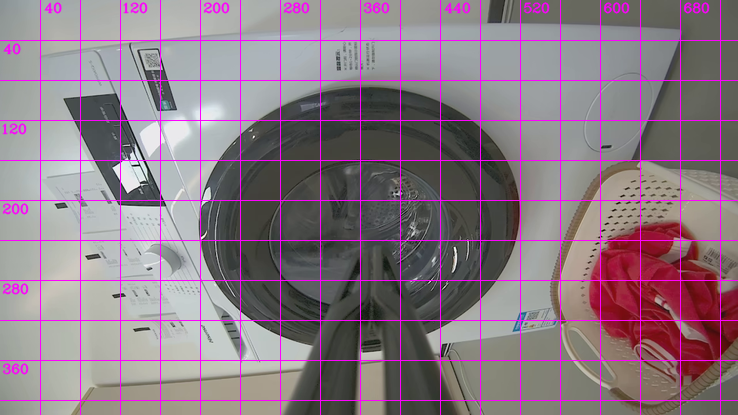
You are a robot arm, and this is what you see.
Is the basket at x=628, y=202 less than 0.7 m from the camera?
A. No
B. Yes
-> B.
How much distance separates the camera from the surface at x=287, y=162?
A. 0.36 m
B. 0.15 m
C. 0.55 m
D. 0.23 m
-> A.
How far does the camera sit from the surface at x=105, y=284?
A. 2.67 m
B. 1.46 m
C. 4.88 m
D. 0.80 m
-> D.
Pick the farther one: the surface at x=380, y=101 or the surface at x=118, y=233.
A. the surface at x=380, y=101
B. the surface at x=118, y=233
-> B.
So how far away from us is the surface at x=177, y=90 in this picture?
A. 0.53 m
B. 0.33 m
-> B.
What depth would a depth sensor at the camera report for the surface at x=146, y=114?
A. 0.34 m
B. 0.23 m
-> A.
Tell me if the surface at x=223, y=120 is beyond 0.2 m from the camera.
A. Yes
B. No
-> A.
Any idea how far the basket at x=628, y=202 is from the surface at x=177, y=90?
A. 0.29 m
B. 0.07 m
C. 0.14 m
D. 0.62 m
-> D.
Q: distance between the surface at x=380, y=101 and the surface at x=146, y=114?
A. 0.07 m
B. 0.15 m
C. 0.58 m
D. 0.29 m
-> D.
